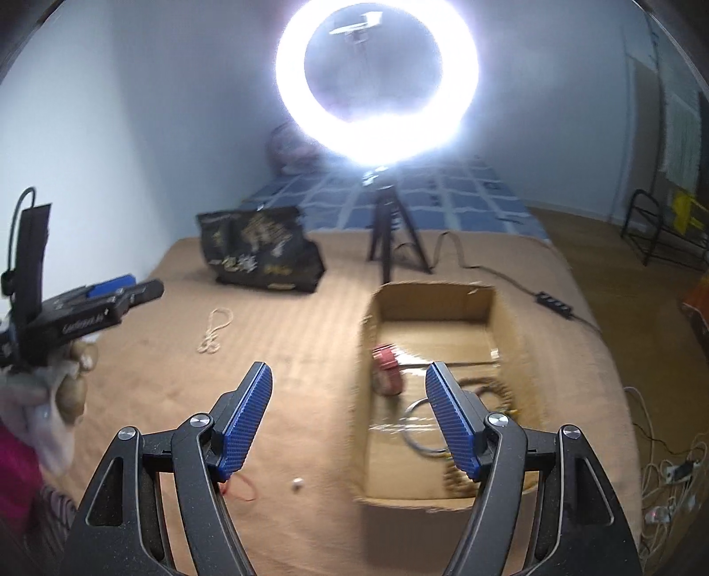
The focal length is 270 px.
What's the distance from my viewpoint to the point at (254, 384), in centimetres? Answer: 9.5 centimetres
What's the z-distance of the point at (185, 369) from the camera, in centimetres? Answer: 35.0 centimetres
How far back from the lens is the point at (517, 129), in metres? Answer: 1.123 metres
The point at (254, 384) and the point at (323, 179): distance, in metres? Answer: 1.026 metres
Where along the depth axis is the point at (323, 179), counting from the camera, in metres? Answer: 0.998 metres
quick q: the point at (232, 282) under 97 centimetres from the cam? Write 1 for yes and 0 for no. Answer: 1
